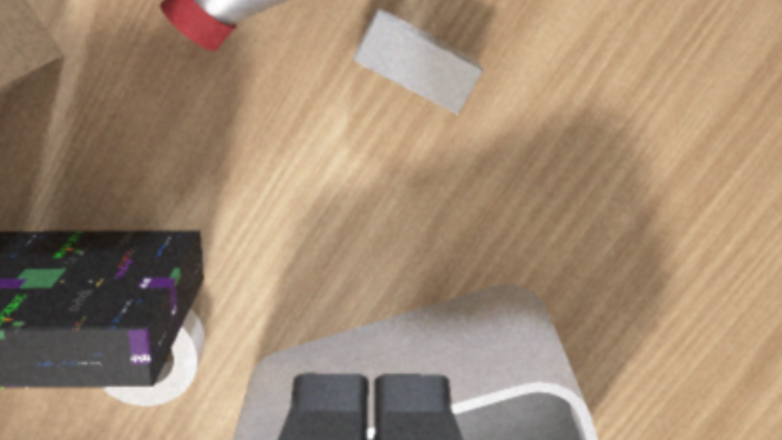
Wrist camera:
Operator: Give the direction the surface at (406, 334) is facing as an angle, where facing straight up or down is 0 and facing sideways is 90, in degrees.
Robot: 90°.
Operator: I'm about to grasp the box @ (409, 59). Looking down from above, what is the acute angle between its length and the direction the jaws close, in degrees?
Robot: 27°.
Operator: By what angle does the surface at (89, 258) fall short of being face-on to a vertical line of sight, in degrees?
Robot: 90°.
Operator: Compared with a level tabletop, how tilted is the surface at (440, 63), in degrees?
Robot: 0°.
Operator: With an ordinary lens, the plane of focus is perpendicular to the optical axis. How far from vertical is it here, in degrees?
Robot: 68°.
